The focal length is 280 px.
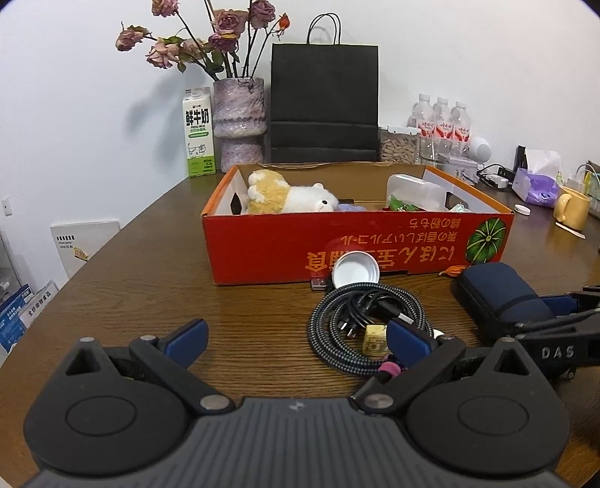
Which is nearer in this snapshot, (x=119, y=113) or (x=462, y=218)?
(x=462, y=218)

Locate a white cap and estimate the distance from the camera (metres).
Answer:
(355, 269), 0.246 metres

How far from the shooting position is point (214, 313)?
9.10 inches

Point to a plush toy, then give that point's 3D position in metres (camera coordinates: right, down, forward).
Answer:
[289,195], at (-0.011, -0.072, 0.356)

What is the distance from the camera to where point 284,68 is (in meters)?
0.556

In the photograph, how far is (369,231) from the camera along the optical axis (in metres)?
0.241

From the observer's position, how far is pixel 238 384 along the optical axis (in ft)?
0.552

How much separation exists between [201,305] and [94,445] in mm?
210

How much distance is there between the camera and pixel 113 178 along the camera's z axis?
783 millimetres

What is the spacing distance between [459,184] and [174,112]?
755 millimetres

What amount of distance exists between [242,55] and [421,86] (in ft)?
1.626

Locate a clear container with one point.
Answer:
(416, 191)

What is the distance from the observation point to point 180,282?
27.0cm

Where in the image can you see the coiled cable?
[364,323]

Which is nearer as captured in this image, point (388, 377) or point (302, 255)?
point (388, 377)

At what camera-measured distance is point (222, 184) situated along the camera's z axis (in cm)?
31.0

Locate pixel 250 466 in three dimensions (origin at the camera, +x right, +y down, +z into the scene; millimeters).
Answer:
(-9, 39, 39)

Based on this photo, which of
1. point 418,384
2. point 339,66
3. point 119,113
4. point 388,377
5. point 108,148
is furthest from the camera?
point 108,148

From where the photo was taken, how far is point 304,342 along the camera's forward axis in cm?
20.3

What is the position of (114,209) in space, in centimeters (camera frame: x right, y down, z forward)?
(-65.6, -14.9, 83.8)

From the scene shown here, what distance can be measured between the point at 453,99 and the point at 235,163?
66.1 cm
